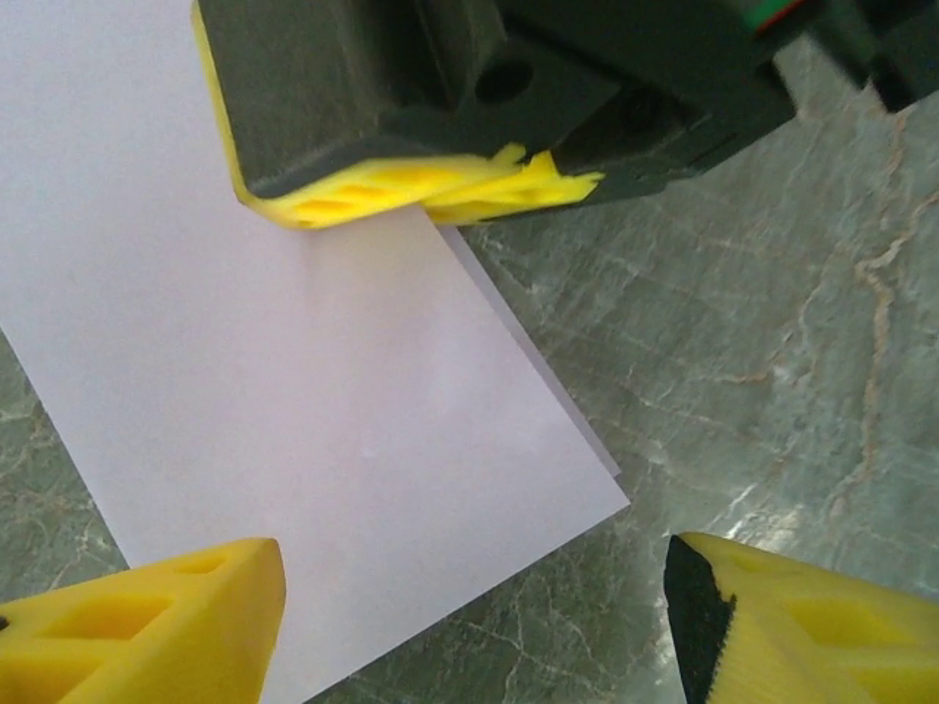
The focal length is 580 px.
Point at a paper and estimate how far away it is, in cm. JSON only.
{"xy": [320, 392], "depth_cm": 12.2}
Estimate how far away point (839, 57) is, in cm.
7.5
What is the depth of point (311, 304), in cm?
12.3
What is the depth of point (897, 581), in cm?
12.3
